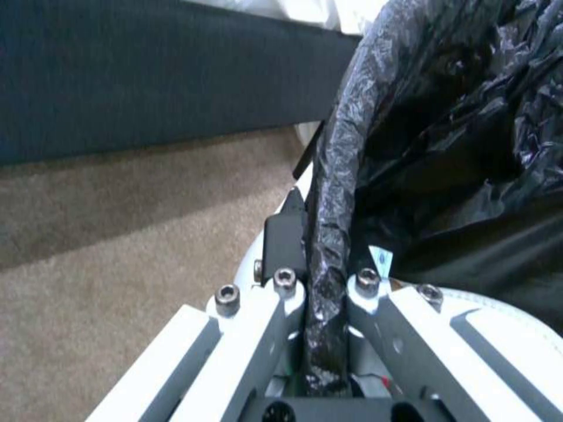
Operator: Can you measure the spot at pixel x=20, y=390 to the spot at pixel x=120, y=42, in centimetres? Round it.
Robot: That's roughly 35 cm.
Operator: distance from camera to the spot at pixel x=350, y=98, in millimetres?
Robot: The depth is 97 mm.
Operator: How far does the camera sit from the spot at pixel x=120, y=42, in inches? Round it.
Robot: The depth is 11 in.
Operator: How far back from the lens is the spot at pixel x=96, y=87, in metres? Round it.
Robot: Approximately 0.29 m.
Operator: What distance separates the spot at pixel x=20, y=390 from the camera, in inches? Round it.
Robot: 14 in.
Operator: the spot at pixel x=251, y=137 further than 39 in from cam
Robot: nope
